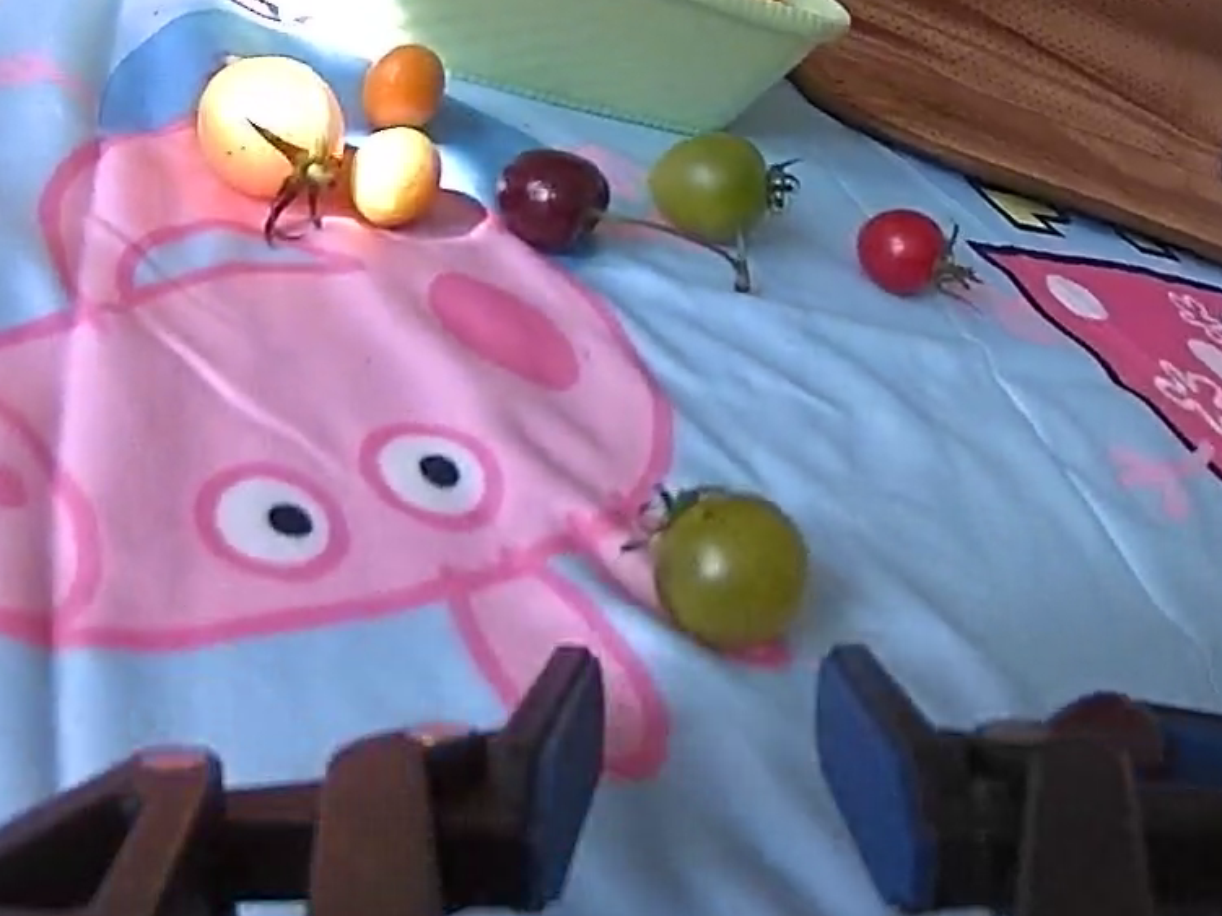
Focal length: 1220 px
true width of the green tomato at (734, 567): 2.6 cm
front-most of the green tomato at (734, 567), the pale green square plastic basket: The green tomato
